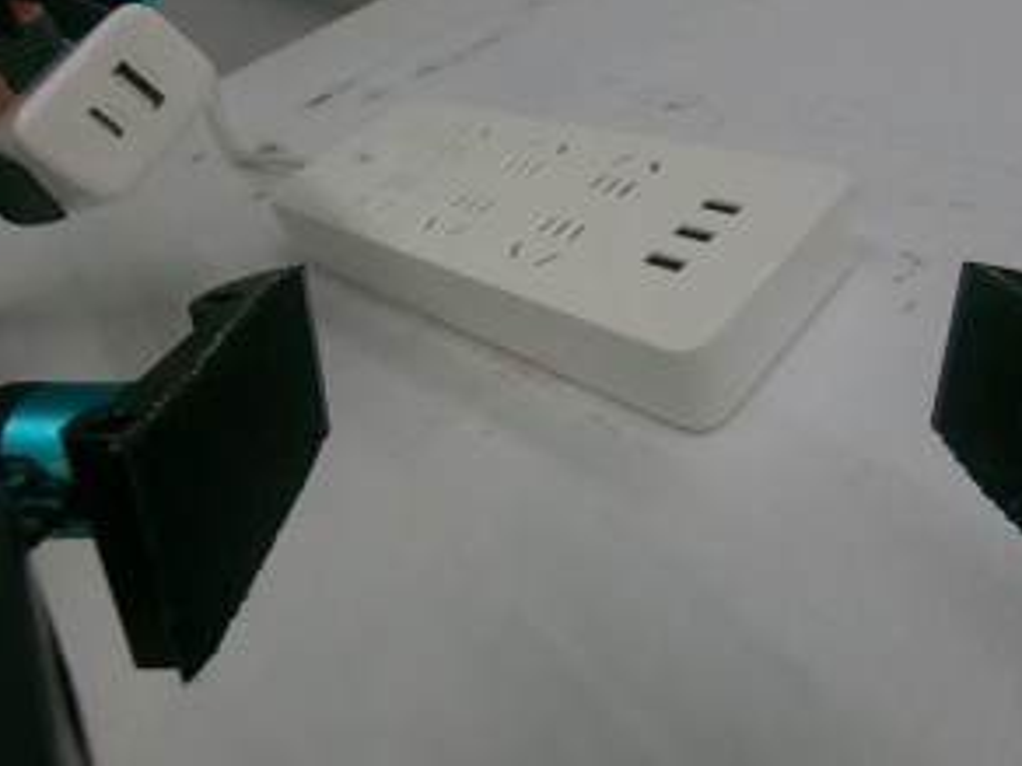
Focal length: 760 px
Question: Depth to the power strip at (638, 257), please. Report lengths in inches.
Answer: 8.4 in, roughly.

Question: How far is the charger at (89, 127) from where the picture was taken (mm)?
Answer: Looks like 176 mm.

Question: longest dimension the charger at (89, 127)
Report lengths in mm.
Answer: close to 48 mm

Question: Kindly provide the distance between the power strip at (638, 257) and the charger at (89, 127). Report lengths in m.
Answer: My estimate is 0.139 m.

